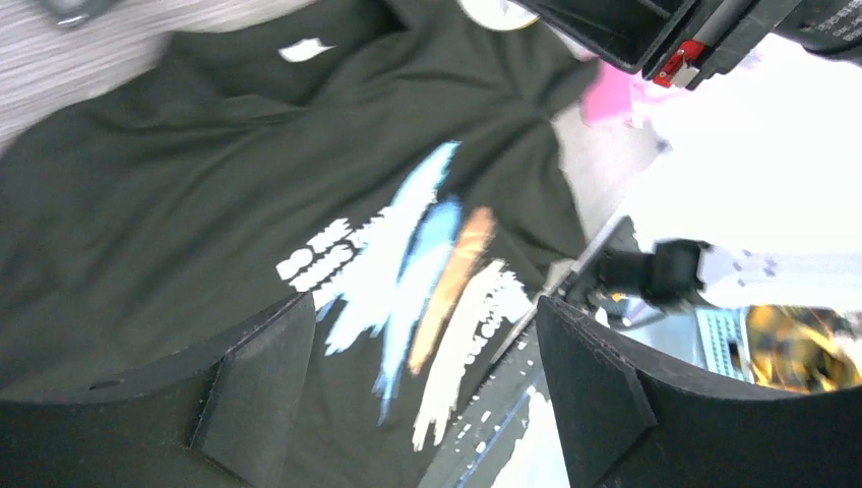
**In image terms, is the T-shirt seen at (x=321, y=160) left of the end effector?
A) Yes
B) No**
A)

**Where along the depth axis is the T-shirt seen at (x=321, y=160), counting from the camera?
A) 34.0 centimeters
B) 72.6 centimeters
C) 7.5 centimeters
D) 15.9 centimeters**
A)

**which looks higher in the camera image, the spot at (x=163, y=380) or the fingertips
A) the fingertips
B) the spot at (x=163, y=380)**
A)

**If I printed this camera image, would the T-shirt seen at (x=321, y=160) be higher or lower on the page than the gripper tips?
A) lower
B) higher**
B)

